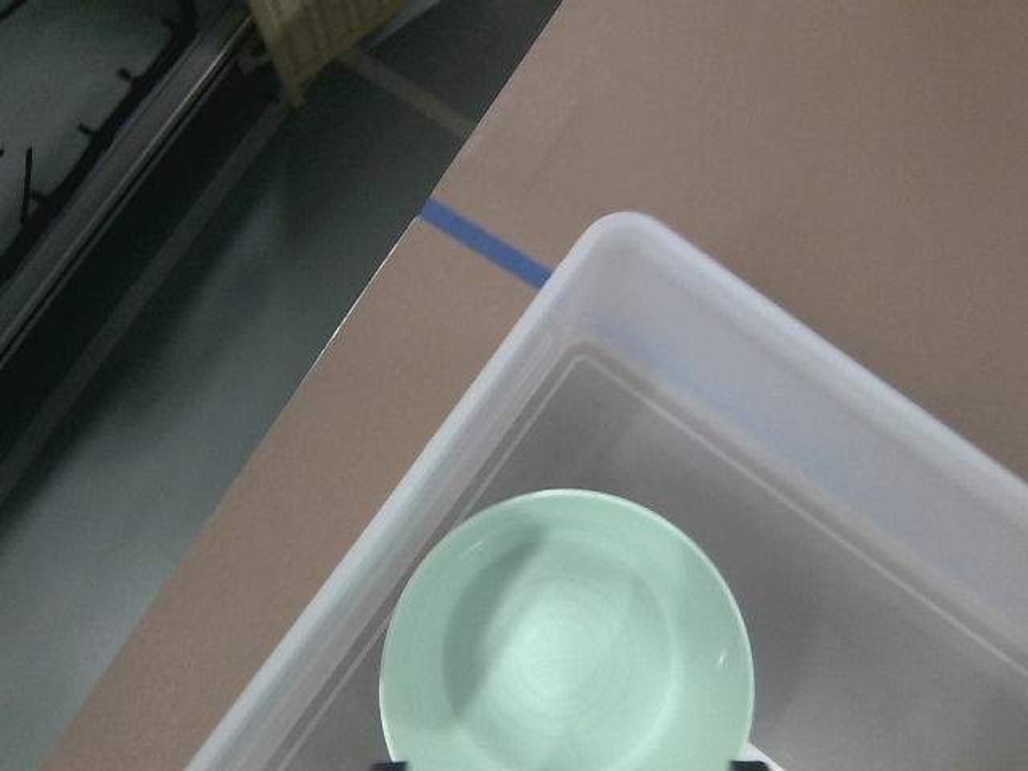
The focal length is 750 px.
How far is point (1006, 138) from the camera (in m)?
0.354
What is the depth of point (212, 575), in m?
0.296
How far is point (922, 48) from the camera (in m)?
0.362
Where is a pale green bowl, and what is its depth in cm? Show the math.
Location: (564, 641)
Edges: (387, 629), (746, 629)
Span in pixels = 746 - 387 = 359 px
True span ≈ 12.8 cm
Depth = focal length * true span / span in pixels = 750 * 12.8 / 359 = 26.7 cm
